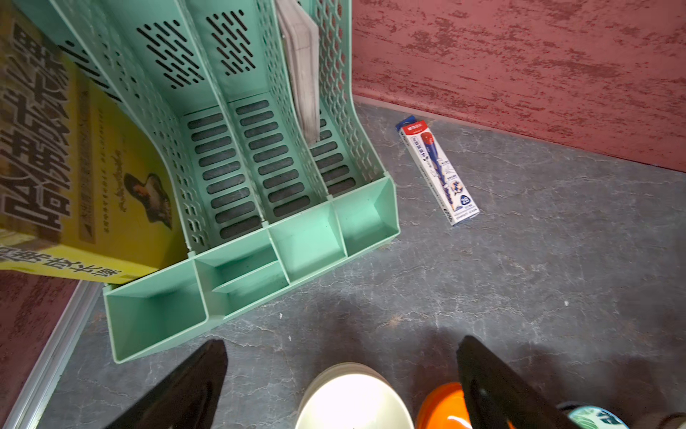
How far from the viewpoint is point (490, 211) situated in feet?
1.337

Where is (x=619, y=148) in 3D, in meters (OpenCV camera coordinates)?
(0.557, -0.120, 0.480)

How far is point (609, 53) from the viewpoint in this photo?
339mm

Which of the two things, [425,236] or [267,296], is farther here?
[425,236]

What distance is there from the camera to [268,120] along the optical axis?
0.418 meters

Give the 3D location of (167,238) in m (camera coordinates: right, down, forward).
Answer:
(-0.202, 0.029, 0.280)

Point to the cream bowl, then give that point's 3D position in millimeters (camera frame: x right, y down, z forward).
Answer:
(352, 400), at (12, 190, 259)

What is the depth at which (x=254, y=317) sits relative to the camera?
32.0 centimetres

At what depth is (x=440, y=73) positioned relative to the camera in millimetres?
416

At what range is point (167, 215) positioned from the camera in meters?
0.299

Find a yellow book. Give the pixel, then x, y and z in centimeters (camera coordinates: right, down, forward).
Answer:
(74, 167), at (-20.2, -3.2, 18.2)

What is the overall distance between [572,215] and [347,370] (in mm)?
462

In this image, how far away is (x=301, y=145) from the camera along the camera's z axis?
0.341m

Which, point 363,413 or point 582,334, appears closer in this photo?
point 363,413

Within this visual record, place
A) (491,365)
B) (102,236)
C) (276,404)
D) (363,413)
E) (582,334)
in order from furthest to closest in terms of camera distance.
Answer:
(582,334) > (276,404) > (363,413) > (102,236) > (491,365)

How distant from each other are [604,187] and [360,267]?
485mm

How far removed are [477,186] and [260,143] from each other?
38.0 centimetres

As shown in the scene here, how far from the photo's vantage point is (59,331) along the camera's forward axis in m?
0.324

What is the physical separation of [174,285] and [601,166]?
746 mm
